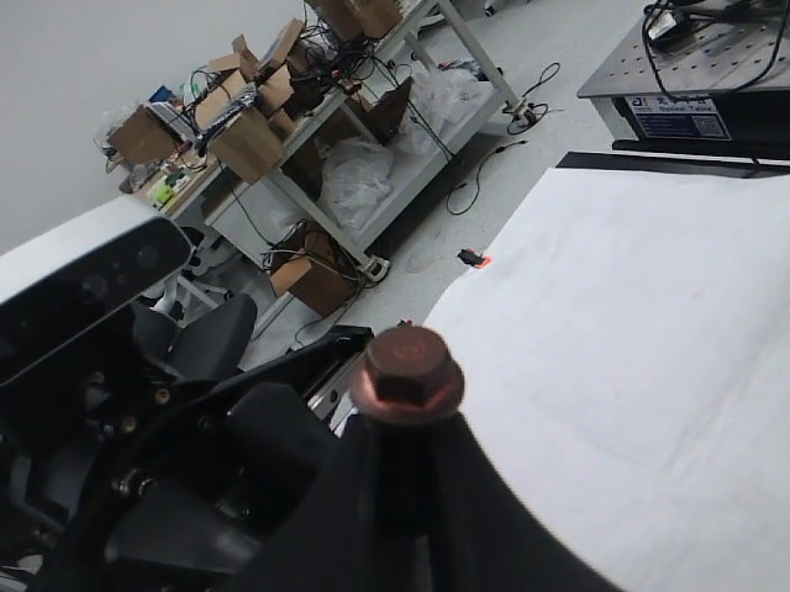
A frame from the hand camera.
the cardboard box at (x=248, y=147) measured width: 21.9 cm.
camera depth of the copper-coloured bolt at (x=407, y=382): 10.0 cm.
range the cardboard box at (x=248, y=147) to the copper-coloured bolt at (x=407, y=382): 229.7 cm.
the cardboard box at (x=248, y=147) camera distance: 227.3 cm.
